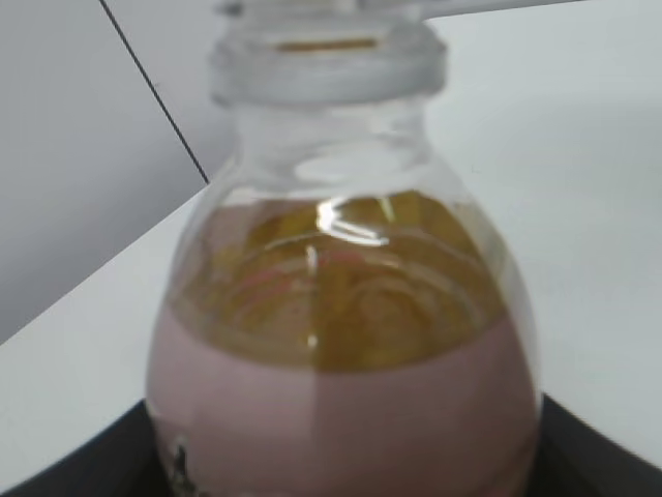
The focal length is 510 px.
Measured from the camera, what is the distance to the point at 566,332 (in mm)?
253

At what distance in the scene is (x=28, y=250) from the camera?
54.3 cm

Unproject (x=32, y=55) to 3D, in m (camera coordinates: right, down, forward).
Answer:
(-0.292, -0.173, 0.504)

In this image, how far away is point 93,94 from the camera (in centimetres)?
55.7

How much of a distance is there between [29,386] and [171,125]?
0.361 m

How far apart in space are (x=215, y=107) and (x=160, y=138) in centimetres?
8.7

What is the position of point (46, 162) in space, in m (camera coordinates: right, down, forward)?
(-0.298, -0.073, 0.538)

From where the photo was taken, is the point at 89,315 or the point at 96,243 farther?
the point at 96,243

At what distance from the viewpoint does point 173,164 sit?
0.650 m

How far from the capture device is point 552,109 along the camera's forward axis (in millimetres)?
420

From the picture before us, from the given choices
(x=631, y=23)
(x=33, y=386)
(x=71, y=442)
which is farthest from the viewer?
(x=631, y=23)

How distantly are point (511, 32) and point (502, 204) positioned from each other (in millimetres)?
321

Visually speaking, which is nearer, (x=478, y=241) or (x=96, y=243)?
(x=478, y=241)

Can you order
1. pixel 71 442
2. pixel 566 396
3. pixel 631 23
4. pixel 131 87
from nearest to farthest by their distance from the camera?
pixel 566 396
pixel 71 442
pixel 631 23
pixel 131 87

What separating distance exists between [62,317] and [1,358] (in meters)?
0.054

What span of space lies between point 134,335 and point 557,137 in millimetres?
348

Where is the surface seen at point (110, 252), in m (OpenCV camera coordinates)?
(-0.261, 0.025, 0.607)

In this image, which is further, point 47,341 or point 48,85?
point 48,85

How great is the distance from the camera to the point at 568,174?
34.9 cm

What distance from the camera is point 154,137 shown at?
2.048 ft

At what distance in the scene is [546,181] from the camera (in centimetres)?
35.1

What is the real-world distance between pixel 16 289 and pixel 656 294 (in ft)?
1.868

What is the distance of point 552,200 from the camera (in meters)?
0.334
